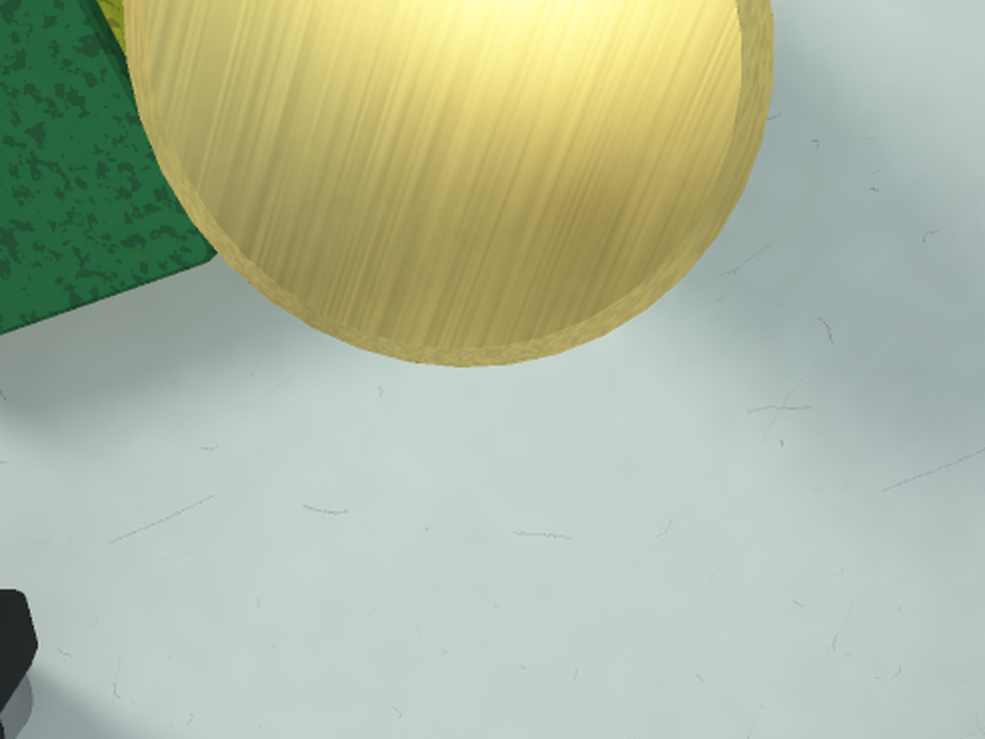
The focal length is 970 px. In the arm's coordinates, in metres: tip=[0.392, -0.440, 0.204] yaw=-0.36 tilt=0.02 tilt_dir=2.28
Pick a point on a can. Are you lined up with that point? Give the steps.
Can: at (452, 94)
Where the gripper would land: (568, 221)
Error right in the picture ≈ -0.011 m
Error up in the picture ≈ 0.045 m
Picture right, in the arm's axes = (cos(yaw), sin(yaw)) = (cos(-0.36), sin(-0.36)) = (0.936, -0.352)
Picture up, in the arm's axes = (-sin(yaw), cos(yaw)) = (0.352, 0.936)
Move = error right * picture right + error up * picture up = -0.011 * (0.936, -0.352) + 0.045 * (0.352, 0.936) = (0.006, 0.046) m
Goal = tip + move = (0.392, -0.440) + (0.006, 0.046) = (0.398, -0.394) m
Length of the move = sqrt(0.006^2 + 0.046^2) = 0.046 m
Lined up (within 0.02 m)? 0.046 >= 0.02, so no
